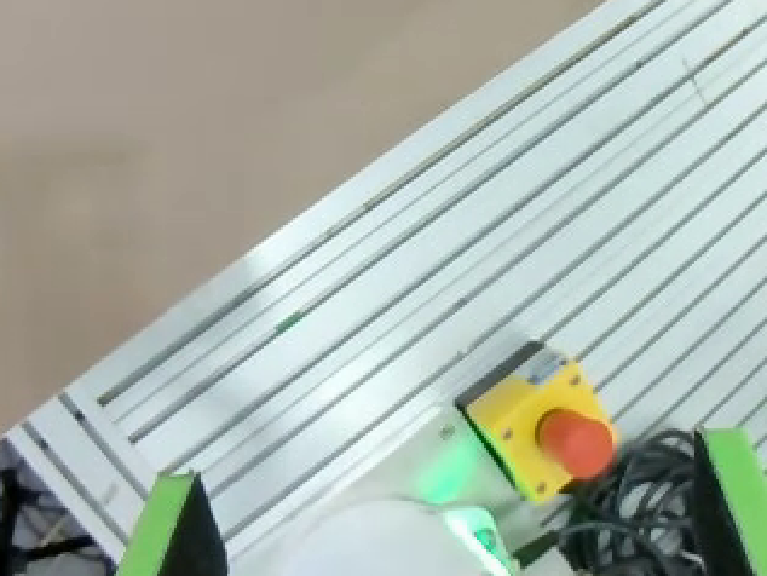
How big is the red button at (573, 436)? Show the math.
Real size ≈ 5.0 cm
Endpoints: (550, 412), (606, 469)
Apparent size = √((606 − 550)² + (469 − 412)²) = 80 px
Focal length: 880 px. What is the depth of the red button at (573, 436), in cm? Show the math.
Depth = focal length × real size ÷ apparent size = 880 × 5.0 ÷ 80 = 55.0 cm
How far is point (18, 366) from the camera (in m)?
0.355
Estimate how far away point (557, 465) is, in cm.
55.7
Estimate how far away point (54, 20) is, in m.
0.346
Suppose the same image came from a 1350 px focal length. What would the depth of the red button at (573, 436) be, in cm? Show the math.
Depth = focal length × real size ÷ apparent size = 1350 × 5.0 ÷ 80 = 84.4 cm
